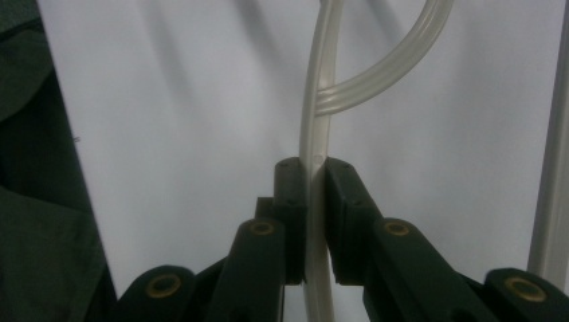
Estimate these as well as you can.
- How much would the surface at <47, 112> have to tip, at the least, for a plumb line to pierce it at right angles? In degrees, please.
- 10°
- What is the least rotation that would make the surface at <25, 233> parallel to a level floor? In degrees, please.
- 12°
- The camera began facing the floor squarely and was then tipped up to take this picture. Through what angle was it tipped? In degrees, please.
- 9°
